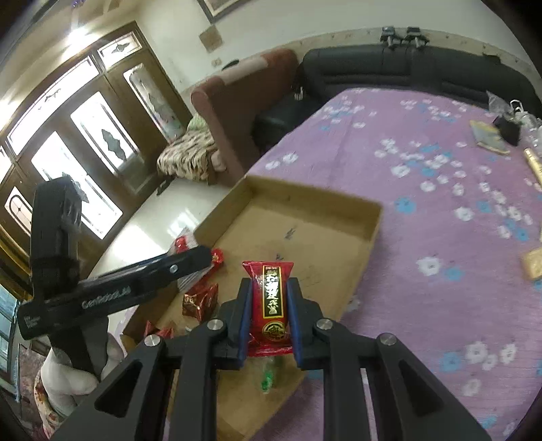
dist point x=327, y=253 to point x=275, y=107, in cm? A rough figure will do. Point x=327, y=253 and point x=275, y=107 are 135 cm apart.
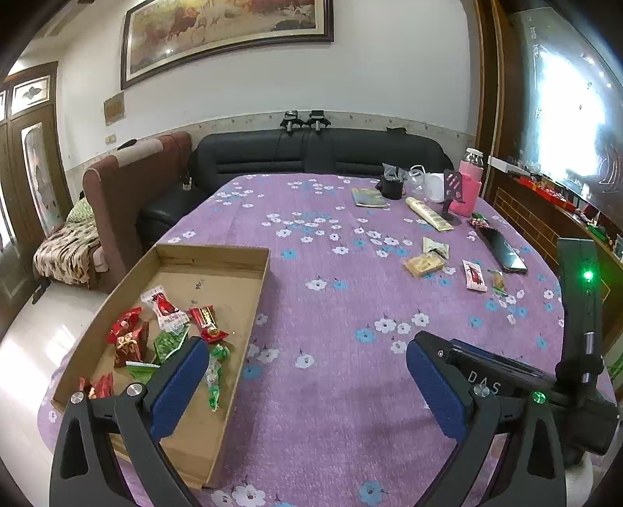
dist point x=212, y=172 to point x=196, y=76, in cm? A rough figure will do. Point x=212, y=172 and point x=196, y=76 are 90 cm apart.
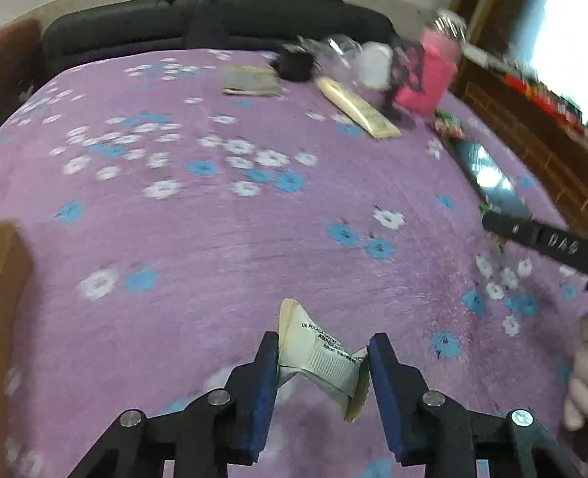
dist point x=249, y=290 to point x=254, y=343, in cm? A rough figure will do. Point x=249, y=290 and point x=254, y=343 are 4 cm apart.
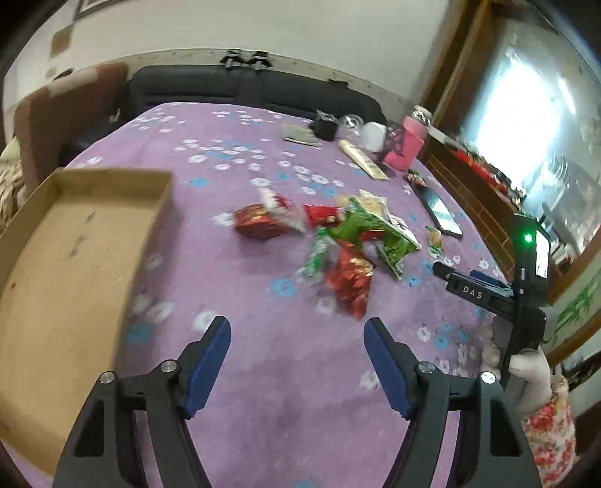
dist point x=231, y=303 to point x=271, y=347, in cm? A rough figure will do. Point x=231, y=303 and point x=271, y=347 are 5 cm apart.
